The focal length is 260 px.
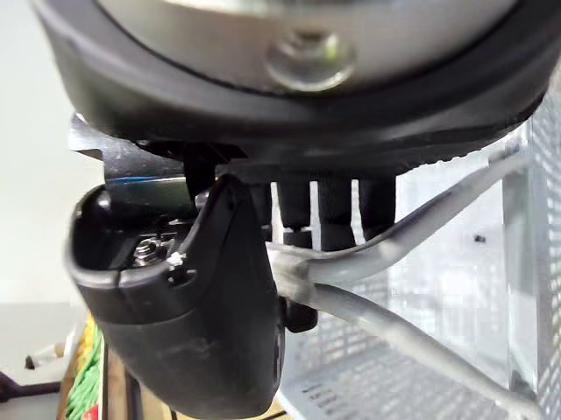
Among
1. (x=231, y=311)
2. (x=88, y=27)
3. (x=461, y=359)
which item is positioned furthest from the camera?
(x=461, y=359)

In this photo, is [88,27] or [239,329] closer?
[88,27]

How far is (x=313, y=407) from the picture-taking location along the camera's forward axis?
0.848 ft

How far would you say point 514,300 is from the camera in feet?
0.560

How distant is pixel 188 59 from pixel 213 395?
0.251 feet

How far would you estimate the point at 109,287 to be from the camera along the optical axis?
0.048m

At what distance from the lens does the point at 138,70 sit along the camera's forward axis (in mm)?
44

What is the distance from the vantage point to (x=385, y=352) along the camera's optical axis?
12.24 inches

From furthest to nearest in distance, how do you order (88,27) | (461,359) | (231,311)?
(461,359) → (231,311) → (88,27)

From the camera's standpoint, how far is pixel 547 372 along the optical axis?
0.533 feet

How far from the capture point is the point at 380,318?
4.17 inches

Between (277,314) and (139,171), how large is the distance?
0.056 m

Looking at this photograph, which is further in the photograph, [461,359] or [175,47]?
[461,359]

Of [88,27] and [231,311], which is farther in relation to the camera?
[231,311]

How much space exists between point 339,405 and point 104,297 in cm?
28.4

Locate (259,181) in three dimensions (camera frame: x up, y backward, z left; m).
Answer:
(0.011, -0.086, 0.009)

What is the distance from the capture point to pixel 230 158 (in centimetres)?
6.7

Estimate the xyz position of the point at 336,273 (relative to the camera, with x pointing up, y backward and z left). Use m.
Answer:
(-0.021, -0.094, -0.018)

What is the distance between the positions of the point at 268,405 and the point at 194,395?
0.029 metres

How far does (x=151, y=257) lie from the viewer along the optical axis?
5.6 cm

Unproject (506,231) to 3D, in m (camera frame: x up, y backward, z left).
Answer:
(-0.011, -0.171, -0.143)

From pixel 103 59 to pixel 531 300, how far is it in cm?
23.5

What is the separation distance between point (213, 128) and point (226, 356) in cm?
5.2
